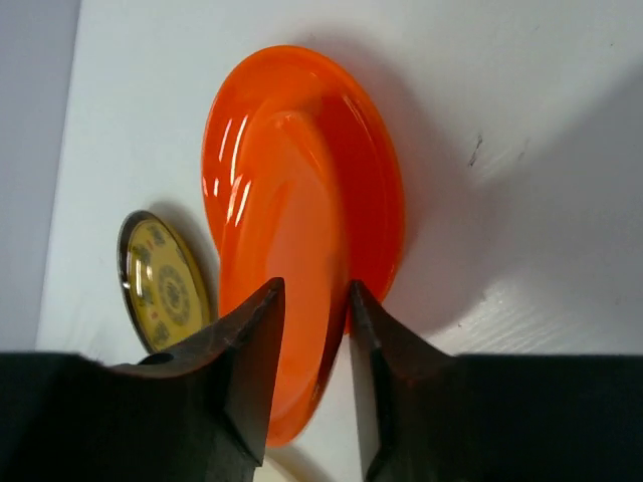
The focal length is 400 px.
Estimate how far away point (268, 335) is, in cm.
11.5
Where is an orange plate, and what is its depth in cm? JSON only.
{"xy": [302, 188], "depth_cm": 17.9}
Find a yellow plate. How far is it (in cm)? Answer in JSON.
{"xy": [162, 281], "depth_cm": 35.6}
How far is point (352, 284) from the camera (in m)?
0.14
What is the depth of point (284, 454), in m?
0.28
